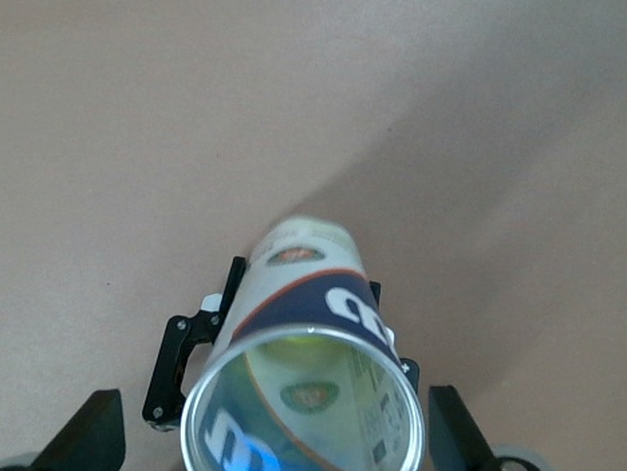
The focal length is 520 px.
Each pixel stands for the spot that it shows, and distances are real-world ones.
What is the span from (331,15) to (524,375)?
288 millimetres

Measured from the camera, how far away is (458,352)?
37.8 cm

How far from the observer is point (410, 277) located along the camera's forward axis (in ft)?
1.204

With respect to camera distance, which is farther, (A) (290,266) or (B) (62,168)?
(B) (62,168)

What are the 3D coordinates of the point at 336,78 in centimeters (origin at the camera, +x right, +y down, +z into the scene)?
(1.6, -10.5, 34.2)

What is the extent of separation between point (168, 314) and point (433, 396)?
261 millimetres

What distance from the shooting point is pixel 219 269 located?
36.4 centimetres

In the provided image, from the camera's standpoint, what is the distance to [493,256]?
0.365m

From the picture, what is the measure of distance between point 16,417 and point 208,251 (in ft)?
0.619

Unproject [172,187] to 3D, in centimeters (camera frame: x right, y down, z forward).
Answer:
(-9.7, -3.3, 35.4)

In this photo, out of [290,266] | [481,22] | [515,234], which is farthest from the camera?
[515,234]

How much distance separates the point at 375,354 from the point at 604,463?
12.95 inches

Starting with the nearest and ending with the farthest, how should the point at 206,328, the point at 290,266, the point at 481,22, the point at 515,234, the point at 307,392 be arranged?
the point at 307,392, the point at 290,266, the point at 206,328, the point at 481,22, the point at 515,234

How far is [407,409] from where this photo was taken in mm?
171

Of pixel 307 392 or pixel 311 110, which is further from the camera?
pixel 311 110

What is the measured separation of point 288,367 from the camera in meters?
0.209

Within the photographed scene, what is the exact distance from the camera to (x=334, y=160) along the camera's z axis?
0.352 m

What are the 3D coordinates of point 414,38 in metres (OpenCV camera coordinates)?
(0.067, -0.131, 0.338)

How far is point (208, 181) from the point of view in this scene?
0.353 metres

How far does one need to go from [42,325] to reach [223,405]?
0.788 ft

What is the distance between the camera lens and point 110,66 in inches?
13.35

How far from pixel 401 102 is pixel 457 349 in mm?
180

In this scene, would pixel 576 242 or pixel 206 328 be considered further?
pixel 576 242
